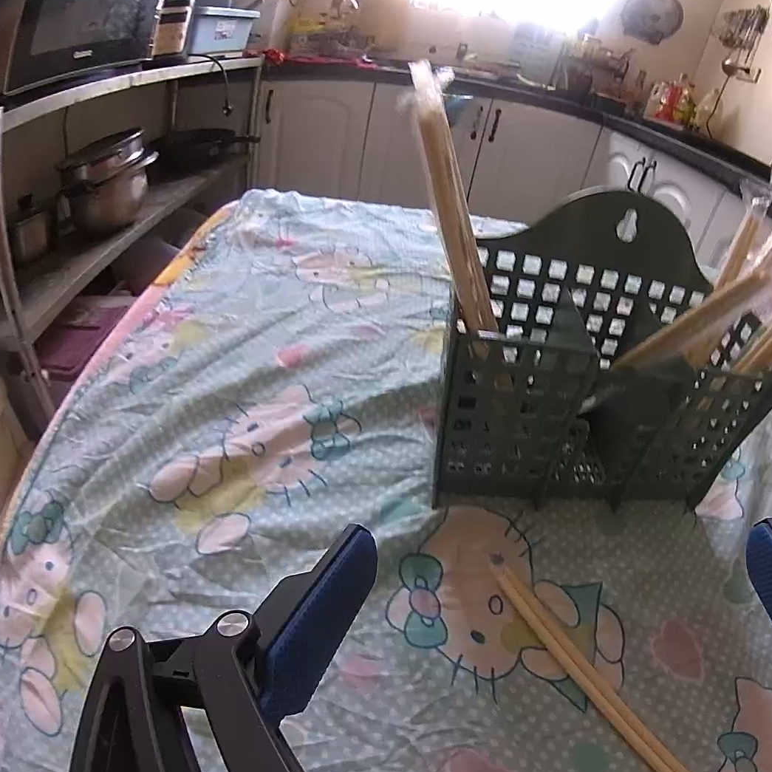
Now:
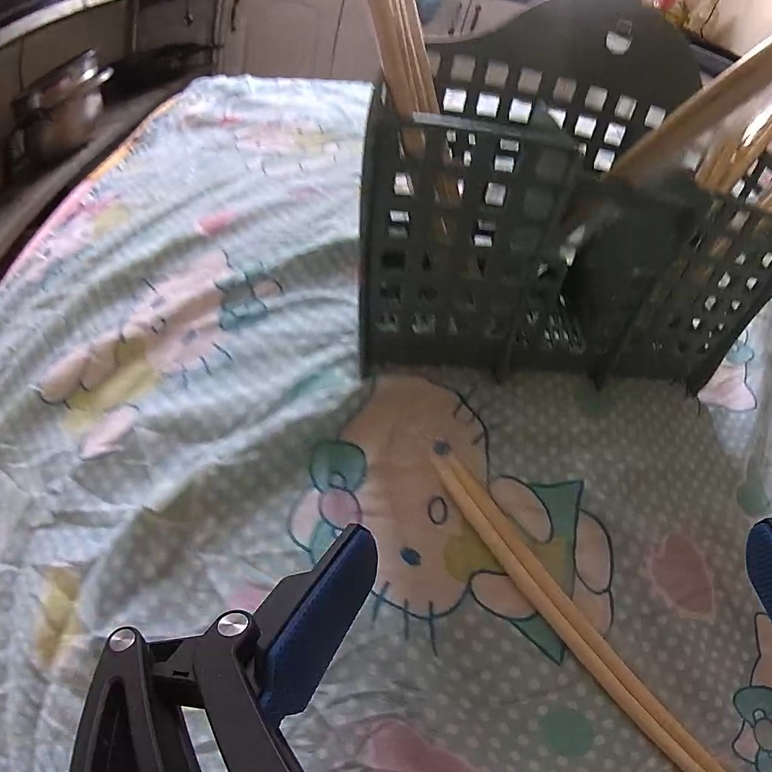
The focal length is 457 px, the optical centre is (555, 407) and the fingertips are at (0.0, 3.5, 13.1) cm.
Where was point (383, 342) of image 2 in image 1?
[450, 480]
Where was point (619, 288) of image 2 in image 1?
[629, 439]
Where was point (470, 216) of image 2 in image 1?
[519, 397]
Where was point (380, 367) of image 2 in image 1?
[446, 496]
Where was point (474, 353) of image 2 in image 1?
[519, 487]
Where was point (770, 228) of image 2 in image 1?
[743, 385]
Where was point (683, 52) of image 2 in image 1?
[678, 230]
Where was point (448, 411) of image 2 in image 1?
[501, 532]
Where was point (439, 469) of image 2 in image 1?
[496, 575]
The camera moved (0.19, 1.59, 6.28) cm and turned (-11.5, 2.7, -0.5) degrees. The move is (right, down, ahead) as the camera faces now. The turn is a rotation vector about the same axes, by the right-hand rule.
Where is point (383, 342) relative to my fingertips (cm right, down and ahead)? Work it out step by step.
Same point in image 1: (450, 480)
Lens distortion: too large to triangulate
Depth by eye ~ 16.7 cm
Right of the camera ~ -6.7 cm
Down from the camera ~ -2.5 cm
From the fingertips = (right, down, depth) - fingertips = (-6.7, -2.5, 16.7) - (0.0, 3.5, 13.1) = (-6.7, -6.0, 3.6) cm
Would the fingertips close on that exact spot? no
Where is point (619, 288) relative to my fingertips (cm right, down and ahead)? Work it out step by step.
Same point in image 1: (629, 439)
Lens distortion: small
Without the rotation = (629, 439) rotated by (11.5, -2.7, 0.5) degrees = (607, 348)
Parallax in y = 348 - 288 = 60 px
Pixels from centre = 348 - 407 = -59 px
Depth = (focal length * move down - pixels from centre * move ahead) / parallax = (457 * 1.59 - (-59) * 6.28) / 60 = (726.63 - (-370.52)) / 60 = 1097.15 / 60 = 18.3 cm
Right of the camera ~ 2.7 cm
Down from the camera ~ -4.9 cm
From the fingertips = (right, down, depth) - fingertips = (2.7, -4.9, 18.3) - (0.0, 3.5, 13.1) = (2.7, -8.4, 5.2) cm
Would the fingertips close on that exact spot? no
